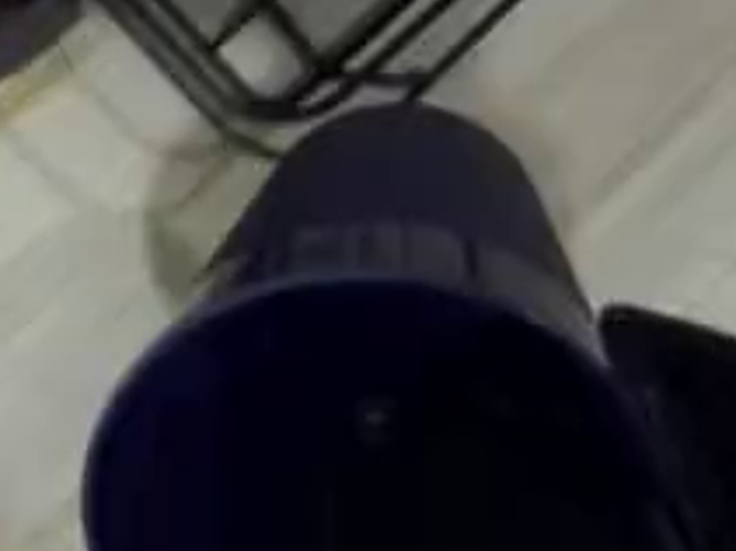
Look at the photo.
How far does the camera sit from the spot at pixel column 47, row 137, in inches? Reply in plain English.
The camera sees the spot at pixel column 47, row 137 at a depth of 14.5 inches.
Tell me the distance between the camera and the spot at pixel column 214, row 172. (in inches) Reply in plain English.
The camera is separated from the spot at pixel column 214, row 172 by 14.9 inches.
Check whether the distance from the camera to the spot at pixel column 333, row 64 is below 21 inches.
yes
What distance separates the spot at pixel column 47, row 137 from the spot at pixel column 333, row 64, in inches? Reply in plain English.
As the crow flies, the spot at pixel column 47, row 137 to the spot at pixel column 333, row 64 is 3.4 inches.
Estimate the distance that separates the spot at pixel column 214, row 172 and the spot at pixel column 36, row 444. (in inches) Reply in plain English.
In the real scene, the spot at pixel column 214, row 172 and the spot at pixel column 36, row 444 are separated by 3.8 inches, point to point.
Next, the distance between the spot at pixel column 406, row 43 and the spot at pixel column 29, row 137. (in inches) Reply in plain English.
The vector from the spot at pixel column 406, row 43 to the spot at pixel column 29, row 137 has a length of 4.6 inches.
